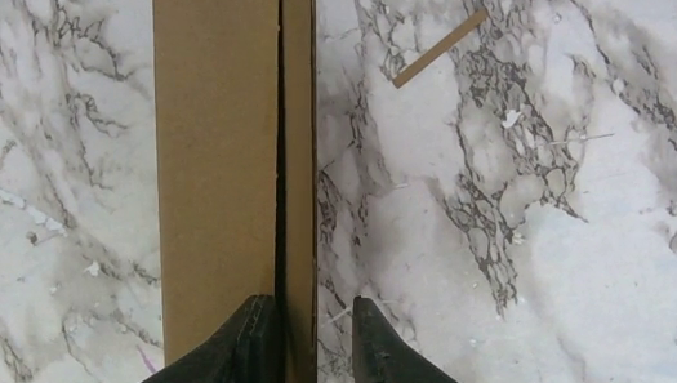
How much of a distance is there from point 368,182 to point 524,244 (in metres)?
0.079

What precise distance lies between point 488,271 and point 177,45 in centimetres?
18.3

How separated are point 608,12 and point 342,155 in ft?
0.428

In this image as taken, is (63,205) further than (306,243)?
Yes

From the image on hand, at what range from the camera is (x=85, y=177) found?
28.7cm

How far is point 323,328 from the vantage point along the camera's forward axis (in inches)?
10.97

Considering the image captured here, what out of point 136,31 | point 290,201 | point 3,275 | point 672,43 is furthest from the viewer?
point 3,275

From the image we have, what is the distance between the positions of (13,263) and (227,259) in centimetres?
21.2

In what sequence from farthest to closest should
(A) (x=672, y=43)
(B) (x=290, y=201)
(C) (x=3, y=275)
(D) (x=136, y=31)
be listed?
(C) (x=3, y=275) → (D) (x=136, y=31) → (A) (x=672, y=43) → (B) (x=290, y=201)

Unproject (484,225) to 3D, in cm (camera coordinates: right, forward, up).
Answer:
(6.8, 26.3, -1.6)

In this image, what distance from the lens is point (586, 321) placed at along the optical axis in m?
0.261

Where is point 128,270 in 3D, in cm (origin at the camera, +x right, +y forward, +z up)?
(-11.0, 28.9, -4.1)

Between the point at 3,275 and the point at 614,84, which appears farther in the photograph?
the point at 3,275

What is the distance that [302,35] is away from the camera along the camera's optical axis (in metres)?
0.139

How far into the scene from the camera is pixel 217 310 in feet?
0.490

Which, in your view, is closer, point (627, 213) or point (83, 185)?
point (627, 213)

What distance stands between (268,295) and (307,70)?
0.189ft

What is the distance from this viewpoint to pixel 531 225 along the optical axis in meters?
0.260

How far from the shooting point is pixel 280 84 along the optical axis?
0.457ft

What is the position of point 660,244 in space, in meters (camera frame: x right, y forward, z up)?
(0.146, 0.253, -0.024)

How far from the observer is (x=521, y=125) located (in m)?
0.256

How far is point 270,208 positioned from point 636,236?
0.190 m

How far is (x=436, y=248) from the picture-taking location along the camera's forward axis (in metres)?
0.267
